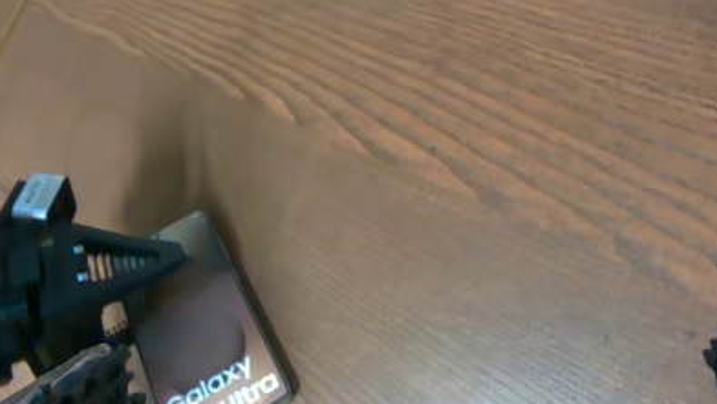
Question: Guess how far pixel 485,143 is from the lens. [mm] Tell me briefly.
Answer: Pixel 485,143 lies at roughly 345 mm from the camera.

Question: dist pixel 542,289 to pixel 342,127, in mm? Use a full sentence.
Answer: Taking depth into account, pixel 542,289 and pixel 342,127 are 177 mm apart.

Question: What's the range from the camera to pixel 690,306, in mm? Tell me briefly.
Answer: The scene depth at pixel 690,306 is 265 mm.

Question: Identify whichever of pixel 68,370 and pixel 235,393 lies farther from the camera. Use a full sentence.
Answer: When pixel 68,370 and pixel 235,393 are compared by camera distance, the farther is pixel 235,393.

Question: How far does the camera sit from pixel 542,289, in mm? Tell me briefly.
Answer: The image puts pixel 542,289 at a depth of 306 mm.

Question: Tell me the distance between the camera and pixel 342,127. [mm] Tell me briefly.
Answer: Pixel 342,127 has a depth from the camera of 409 mm.

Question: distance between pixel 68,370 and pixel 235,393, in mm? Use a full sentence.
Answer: The segment joining pixel 68,370 and pixel 235,393 has a length of 316 mm.

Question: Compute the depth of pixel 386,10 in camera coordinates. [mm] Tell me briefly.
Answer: The camera sees pixel 386,10 at a depth of 412 mm.

